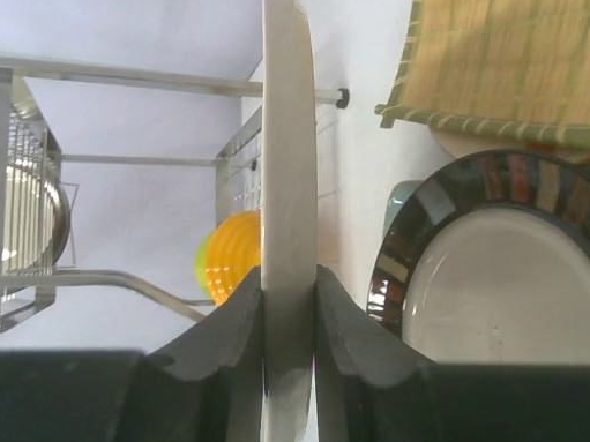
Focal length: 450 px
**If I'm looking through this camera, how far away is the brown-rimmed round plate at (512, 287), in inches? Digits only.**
10.1

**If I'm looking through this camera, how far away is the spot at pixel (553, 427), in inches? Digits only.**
1.2

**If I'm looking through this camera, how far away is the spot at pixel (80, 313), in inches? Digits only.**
34.6

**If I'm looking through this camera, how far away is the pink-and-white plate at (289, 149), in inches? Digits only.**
4.8

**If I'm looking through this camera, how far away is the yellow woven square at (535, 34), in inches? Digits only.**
10.4

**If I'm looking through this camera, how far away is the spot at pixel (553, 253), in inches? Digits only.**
9.2

